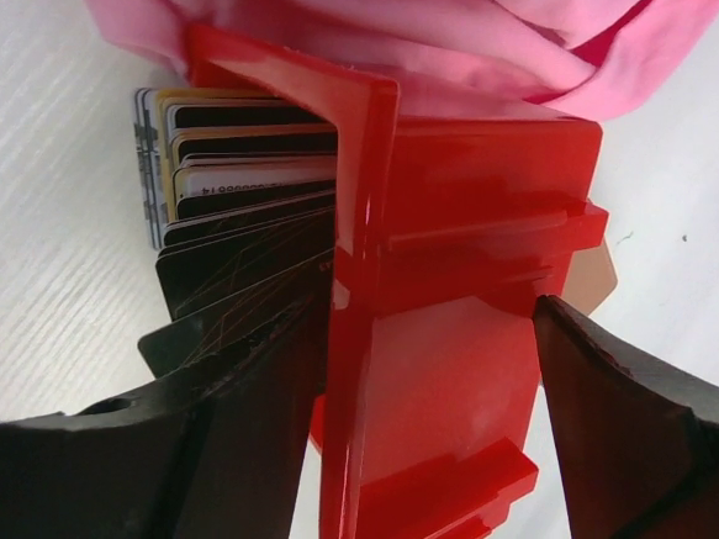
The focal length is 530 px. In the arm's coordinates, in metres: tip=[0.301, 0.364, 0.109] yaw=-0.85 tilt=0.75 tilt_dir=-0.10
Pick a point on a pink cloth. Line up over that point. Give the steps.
Pink cloth: at (558, 26)
Spot straight below the gripper: (428, 305)
Offset right in the picture ≈ 0.077 m
Offset up in the picture ≈ 0.071 m
Picture right, in the arm's axes = (cos(yaw), sin(yaw)) = (cos(-0.85), sin(-0.85)) = (0.660, -0.751)
Picture up, in the arm's axes = (-sin(yaw), cos(yaw)) = (0.751, 0.660)
Move = offset right × picture right + offset up × picture up = 0.077 × (0.660, -0.751) + 0.071 × (0.751, 0.660) = (0.104, -0.011) m
New position = tip + move = (0.301, 0.364) + (0.104, -0.011) = (0.405, 0.353) m
Distance to move = √(0.104² + (-0.011)²) = 0.105 m
Lined up already (within 0.02 m)? 0.105 ≥ 0.02, so no
